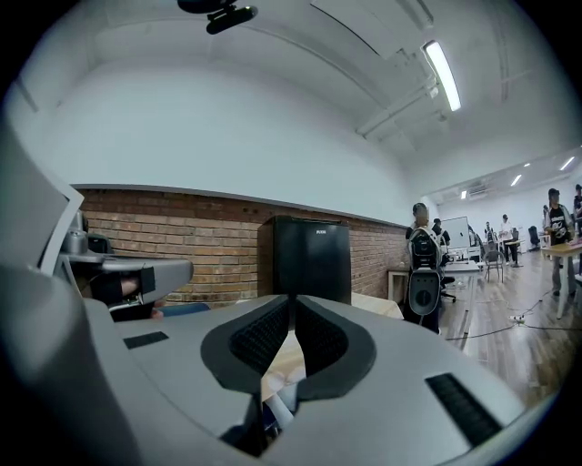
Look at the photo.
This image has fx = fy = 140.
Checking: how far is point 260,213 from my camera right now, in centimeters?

It's 100.6 cm away.

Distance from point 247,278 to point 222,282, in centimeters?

It's about 17.1 cm.

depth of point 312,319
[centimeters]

Point 312,319 sits about 8.3 cm away.

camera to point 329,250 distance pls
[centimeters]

I'd estimate 63.1 cm.

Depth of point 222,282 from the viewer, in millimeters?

That's 804 mm.

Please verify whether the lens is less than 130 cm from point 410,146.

no

